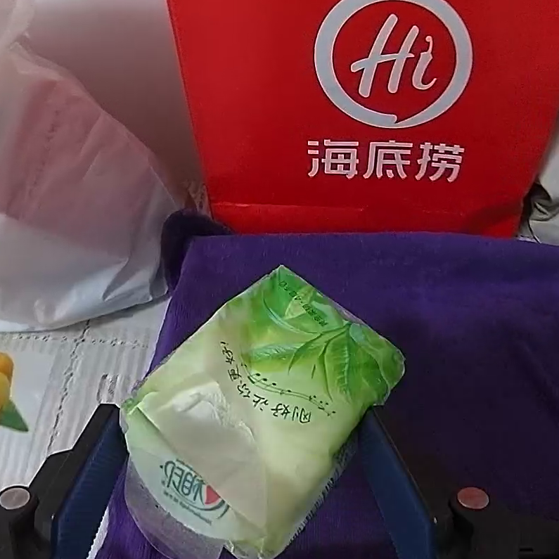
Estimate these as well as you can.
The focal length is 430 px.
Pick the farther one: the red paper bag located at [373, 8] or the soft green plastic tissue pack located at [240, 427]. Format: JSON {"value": "red paper bag"}
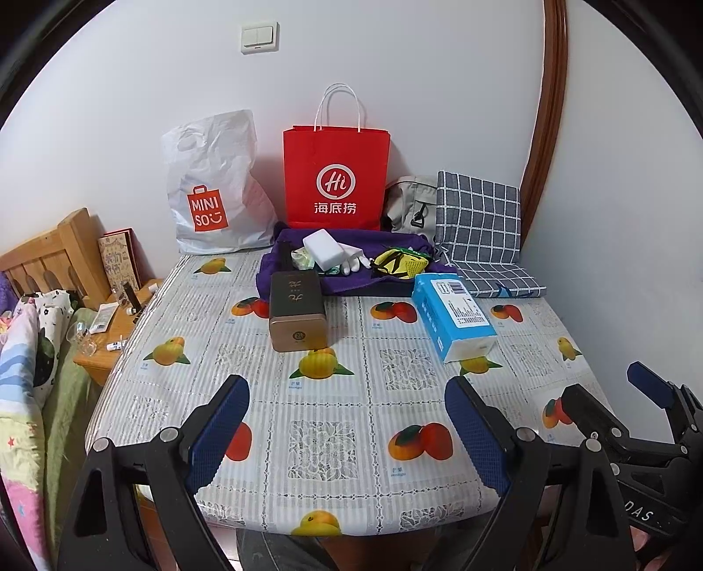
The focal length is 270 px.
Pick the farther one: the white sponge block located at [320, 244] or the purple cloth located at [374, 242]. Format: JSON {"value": "purple cloth"}
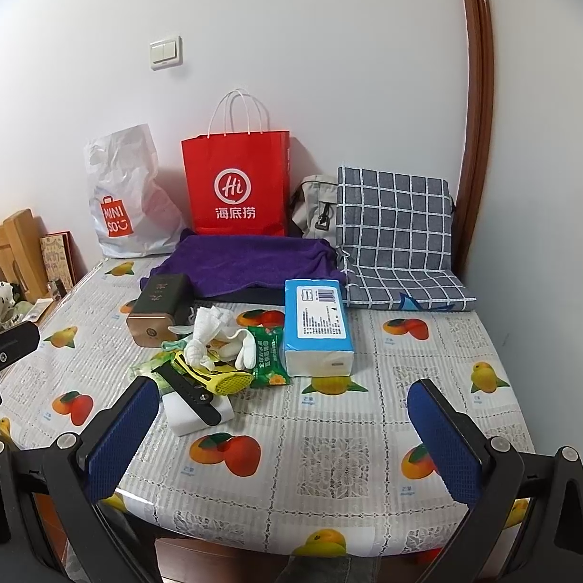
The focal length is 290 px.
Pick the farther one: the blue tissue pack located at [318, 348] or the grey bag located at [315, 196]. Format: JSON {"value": "grey bag"}
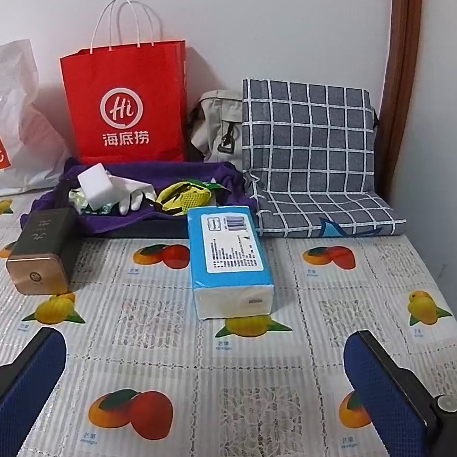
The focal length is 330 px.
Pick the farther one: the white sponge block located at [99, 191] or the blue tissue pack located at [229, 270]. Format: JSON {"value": "white sponge block"}
